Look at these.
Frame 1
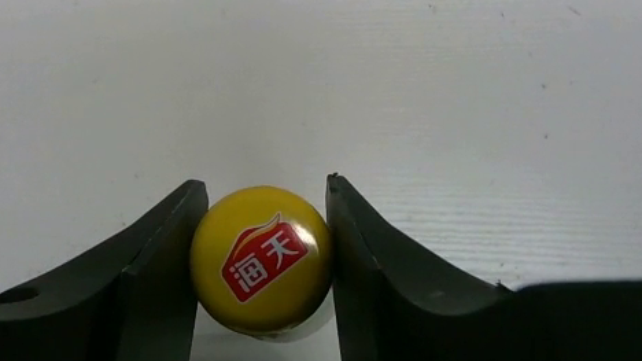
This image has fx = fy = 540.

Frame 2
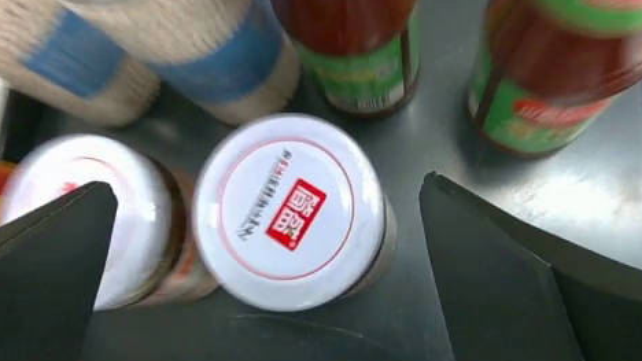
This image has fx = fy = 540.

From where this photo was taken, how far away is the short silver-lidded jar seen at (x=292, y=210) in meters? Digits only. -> 0.170
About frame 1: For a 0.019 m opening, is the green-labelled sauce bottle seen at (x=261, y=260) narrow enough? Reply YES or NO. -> NO
